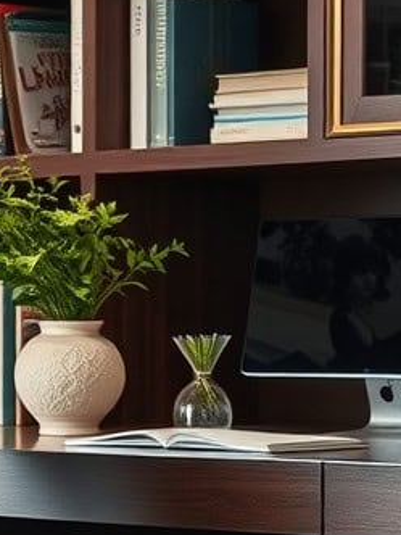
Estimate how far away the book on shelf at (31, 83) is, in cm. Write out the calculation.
Edge pixels: (36, 11), (35, 155)
True size ~ 23.7 cm
Size in the image = sqrt((36 - 35)**2 + (155 - 11)**2) = 144 px
Focal length ~ 2410 px
Depth = focal length * true size / size in the image = 2410 * 23.7 / 144 = 396.6 cm
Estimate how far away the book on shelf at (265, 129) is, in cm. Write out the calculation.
Edge pixels: (210, 132), (308, 126)
True size ~ 14.6 cm
Size in the image = sqrt((308 - 210)**2 + (132 - 126)**2) = 98 px
Depth = focal length * true size / size in the image = 2410 * 14.6 / 98 = 359.0 cm
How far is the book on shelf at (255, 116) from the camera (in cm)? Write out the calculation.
Edge pixels: (213, 120), (308, 112)
True size ~ 14.2 cm
Size in the image = sqrt((308 - 213)**2 + (120 - 112)**2) = 95 px
Depth = focal length * true size / size in the image = 2410 * 14.2 / 95 = 360.2 cm
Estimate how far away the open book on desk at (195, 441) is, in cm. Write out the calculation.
Edge pixels: (83, 437), (359, 448)
True size ~ 35.7 cm
Size in the image = sqrt((359 - 83)**2 + (448 - 437)**2) = 276 px
Depth = focal length * true size / size in the image = 2410 * 35.7 / 276 = 311.7 cm
